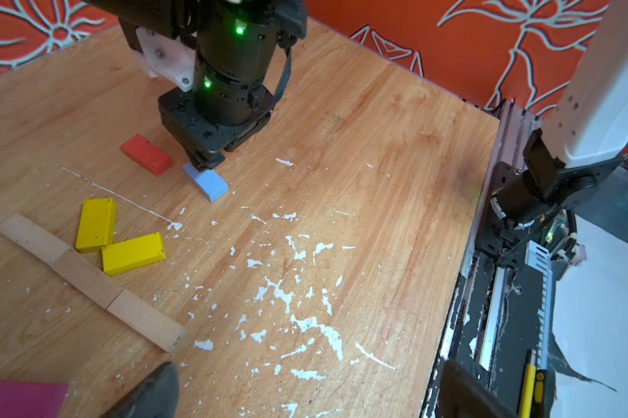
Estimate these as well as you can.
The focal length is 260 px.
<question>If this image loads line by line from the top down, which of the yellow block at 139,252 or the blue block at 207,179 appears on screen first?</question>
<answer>the blue block</answer>
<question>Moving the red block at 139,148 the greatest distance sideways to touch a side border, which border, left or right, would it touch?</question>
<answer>right</answer>
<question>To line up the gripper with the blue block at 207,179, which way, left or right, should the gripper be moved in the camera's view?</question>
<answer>left</answer>
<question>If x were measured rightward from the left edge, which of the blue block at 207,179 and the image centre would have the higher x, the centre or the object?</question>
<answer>the centre</answer>
